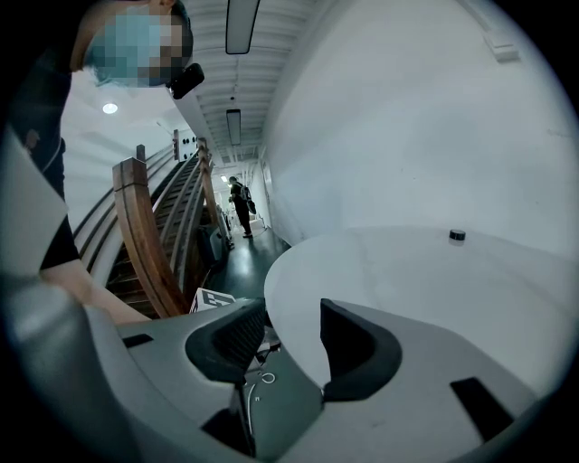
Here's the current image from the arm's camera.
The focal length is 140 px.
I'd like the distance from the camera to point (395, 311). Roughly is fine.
14 centimetres
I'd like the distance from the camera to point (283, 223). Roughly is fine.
259 centimetres
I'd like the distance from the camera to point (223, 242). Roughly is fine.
239 centimetres
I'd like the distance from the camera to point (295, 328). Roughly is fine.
15 centimetres
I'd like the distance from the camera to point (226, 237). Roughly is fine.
313 centimetres
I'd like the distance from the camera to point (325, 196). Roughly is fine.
108 centimetres
